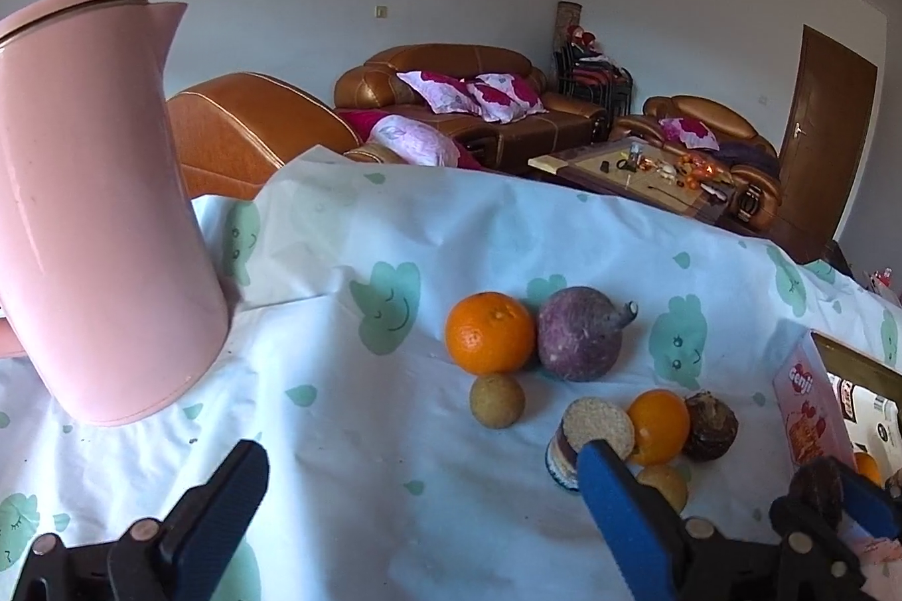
(1) Give me the depth of the purple fruit at (579,323).
Solution: 19.0 centimeters.
(2) 6.2 centimeters of clearance, enough for the small brown fruit at (498,398)?
Solution: Yes.
(3) If I'm looking through this camera, how far away is the small brown fruit at (498,398)?
Solution: 17.8 centimeters.
(4) What's the distance between the small brown fruit at (498,398) and the purple fruit at (579,323)?
Solution: 5.6 centimeters.
